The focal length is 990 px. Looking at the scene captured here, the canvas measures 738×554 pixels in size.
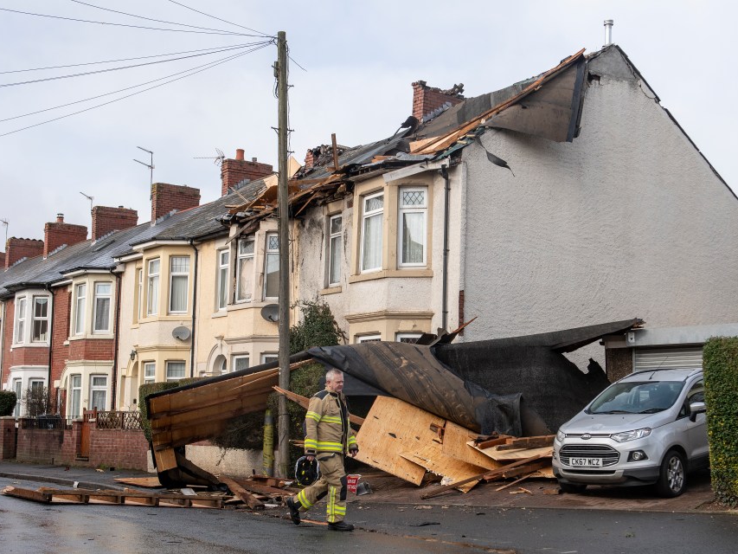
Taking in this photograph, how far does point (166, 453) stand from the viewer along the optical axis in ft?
56.1

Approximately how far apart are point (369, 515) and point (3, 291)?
110 feet

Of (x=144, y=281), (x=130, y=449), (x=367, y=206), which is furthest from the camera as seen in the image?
(x=144, y=281)

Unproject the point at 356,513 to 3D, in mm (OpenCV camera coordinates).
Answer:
(-180, 3285, 13741)

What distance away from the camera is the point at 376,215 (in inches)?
827

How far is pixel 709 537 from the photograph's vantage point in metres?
10.1

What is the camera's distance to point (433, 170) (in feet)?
65.7

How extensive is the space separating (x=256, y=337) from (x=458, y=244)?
7552 millimetres

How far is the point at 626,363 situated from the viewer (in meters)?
18.5

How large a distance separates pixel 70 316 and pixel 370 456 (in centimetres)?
2305

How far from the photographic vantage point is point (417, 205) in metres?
20.3

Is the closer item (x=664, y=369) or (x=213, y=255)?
(x=664, y=369)

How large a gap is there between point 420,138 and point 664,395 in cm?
1126

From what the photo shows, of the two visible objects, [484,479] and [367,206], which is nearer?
[484,479]

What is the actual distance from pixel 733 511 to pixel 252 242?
16265 mm

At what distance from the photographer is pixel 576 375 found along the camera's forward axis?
17678 mm

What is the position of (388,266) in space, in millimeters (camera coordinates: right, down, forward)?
(405, -220, 20143)

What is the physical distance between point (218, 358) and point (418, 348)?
12.3 metres

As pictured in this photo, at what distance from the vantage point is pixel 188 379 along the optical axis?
21088mm

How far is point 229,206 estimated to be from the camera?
957 inches

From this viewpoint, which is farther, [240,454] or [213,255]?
[213,255]

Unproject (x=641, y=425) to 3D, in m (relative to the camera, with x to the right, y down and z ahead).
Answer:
(3.54, 1.93, 12.89)

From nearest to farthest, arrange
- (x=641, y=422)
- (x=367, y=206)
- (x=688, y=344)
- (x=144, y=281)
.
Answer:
(x=641, y=422), (x=688, y=344), (x=367, y=206), (x=144, y=281)
